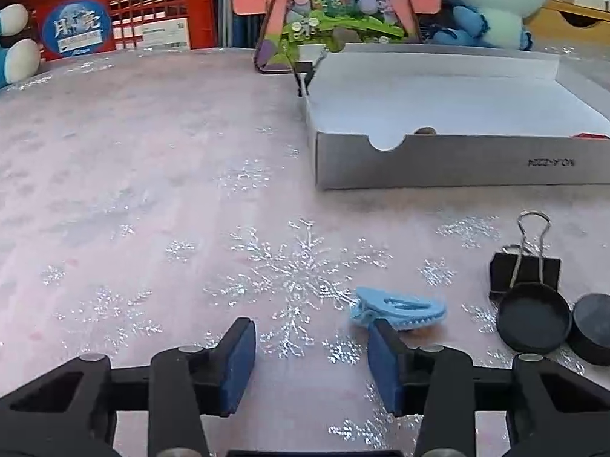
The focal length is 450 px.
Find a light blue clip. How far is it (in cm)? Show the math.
Position in the image: (406, 312)
Edge pixels: (356, 305), (440, 321)
Apparent size = √((440 − 356)² + (321 − 305)²) = 86 px
Physical size ≈ 3.4 cm
Depth = focal length × physical size ÷ apparent size = 450 × 3.4 ÷ 86 = 17.8 cm
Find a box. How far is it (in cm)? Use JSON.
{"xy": [510, 118], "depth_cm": 35.2}
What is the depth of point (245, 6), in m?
0.457
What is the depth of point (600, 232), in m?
0.225
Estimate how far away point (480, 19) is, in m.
0.432
